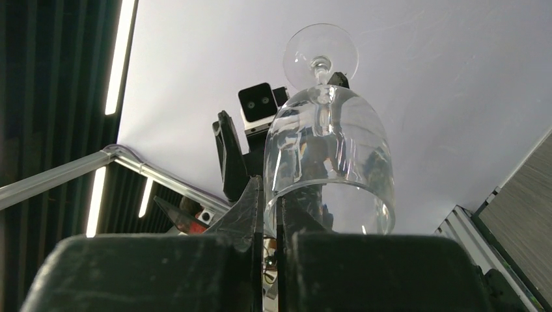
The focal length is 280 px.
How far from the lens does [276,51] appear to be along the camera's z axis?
0.65 metres

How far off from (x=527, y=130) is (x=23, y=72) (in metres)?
2.18

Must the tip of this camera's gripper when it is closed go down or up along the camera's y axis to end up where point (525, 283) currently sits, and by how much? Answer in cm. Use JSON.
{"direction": "down", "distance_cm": 18.1}

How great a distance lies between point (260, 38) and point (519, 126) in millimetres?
595

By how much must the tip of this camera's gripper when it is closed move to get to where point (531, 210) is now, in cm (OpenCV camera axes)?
(44.4, 7.6, 33.4)

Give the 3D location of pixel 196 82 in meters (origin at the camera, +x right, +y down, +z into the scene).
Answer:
(-0.205, -0.190, 0.713)

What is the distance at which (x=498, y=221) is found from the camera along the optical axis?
0.54 meters

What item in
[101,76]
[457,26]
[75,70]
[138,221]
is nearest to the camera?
[457,26]

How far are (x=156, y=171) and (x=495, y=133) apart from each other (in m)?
0.85

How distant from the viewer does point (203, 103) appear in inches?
28.67

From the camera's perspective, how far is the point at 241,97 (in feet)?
1.12

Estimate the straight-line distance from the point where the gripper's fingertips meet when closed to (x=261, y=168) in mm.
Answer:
115

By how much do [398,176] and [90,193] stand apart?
2.58 metres

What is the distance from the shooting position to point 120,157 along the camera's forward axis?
78.1cm

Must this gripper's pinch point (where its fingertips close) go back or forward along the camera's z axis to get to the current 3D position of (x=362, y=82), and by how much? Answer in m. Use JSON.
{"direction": "forward", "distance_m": 0.484}

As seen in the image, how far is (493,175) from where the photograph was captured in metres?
0.63

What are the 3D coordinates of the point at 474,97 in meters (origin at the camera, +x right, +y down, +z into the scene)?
(0.421, -0.127, 0.595)

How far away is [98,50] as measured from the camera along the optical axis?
6.243ft

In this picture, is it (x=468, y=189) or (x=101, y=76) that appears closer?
(x=468, y=189)

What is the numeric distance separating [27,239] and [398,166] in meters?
2.55

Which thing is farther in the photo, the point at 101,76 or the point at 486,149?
the point at 101,76

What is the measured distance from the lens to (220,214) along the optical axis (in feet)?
2.55

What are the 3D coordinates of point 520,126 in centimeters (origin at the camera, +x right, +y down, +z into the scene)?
(51.7, -6.5, 59.3)

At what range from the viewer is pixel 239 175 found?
226mm

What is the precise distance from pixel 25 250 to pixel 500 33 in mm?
2861

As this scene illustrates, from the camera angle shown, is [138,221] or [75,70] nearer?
[75,70]

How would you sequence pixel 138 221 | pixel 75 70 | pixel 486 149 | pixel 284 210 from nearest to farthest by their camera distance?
pixel 284 210 → pixel 486 149 → pixel 75 70 → pixel 138 221
